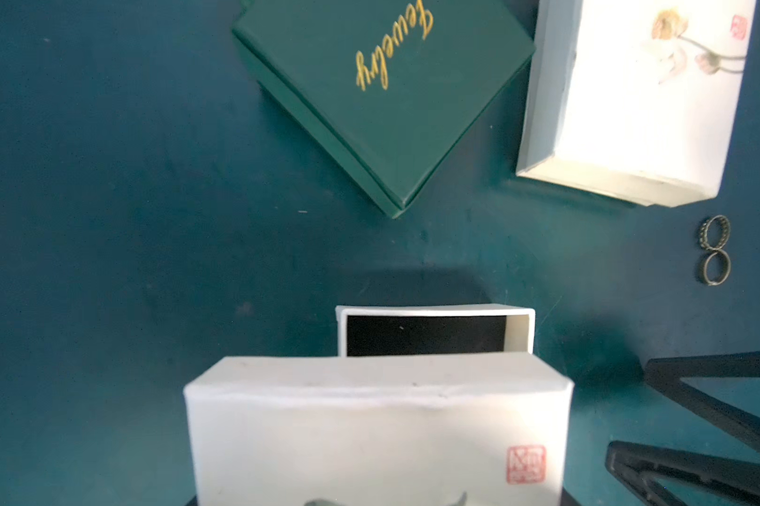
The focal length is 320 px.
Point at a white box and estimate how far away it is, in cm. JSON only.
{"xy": [384, 454], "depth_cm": 6.4}
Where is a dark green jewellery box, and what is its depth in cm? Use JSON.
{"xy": [384, 67], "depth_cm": 11.7}
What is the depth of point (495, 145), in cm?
16.1
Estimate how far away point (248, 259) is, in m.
0.147
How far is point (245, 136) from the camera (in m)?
0.142
